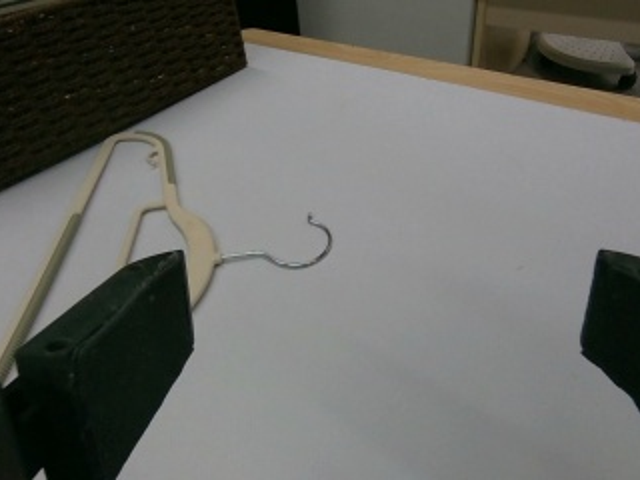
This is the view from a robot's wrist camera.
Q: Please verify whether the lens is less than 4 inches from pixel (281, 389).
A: No.
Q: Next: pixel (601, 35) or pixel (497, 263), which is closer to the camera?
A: pixel (497, 263)
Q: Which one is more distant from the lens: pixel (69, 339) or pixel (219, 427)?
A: pixel (219, 427)
